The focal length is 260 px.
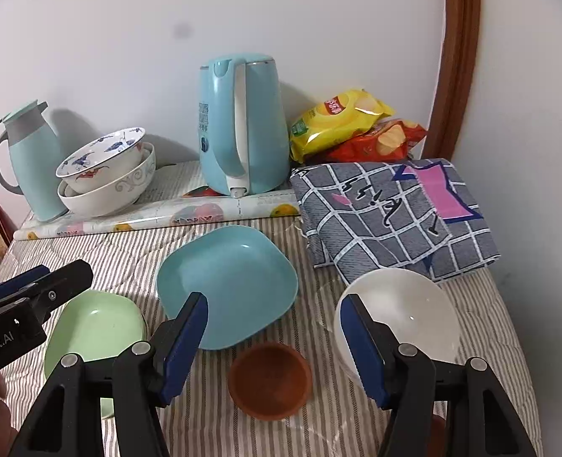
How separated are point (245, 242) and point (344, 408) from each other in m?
0.220

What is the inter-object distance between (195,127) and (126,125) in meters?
0.148

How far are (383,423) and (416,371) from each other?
0.193m

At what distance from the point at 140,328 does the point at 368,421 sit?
0.241 m

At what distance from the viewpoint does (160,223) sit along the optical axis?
0.349 meters

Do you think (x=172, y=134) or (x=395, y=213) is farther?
(x=172, y=134)

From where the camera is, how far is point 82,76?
12.95 inches

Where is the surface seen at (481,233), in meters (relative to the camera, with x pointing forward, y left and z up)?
(0.281, -0.278, -0.006)

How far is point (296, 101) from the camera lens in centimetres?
45.0

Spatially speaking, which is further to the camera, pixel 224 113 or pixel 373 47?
pixel 373 47

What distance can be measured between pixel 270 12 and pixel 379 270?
43.1cm

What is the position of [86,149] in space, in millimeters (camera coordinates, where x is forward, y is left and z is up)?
(391, 382, 158)

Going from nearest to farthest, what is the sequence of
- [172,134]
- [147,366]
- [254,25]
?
[147,366], [254,25], [172,134]

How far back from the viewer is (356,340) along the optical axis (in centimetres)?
8.5

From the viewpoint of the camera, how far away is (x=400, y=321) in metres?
0.233

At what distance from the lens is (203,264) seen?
0.998 ft

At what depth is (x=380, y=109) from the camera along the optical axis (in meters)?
0.357

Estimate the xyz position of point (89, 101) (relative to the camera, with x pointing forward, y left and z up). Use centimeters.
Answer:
(36.8, 38.1, 25.6)

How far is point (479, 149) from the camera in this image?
1.309 ft

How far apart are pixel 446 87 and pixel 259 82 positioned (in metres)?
0.407

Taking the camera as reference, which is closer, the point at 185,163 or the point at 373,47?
the point at 373,47

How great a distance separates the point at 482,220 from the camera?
0.953 feet

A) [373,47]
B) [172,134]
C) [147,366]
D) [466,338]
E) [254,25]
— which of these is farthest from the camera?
[172,134]
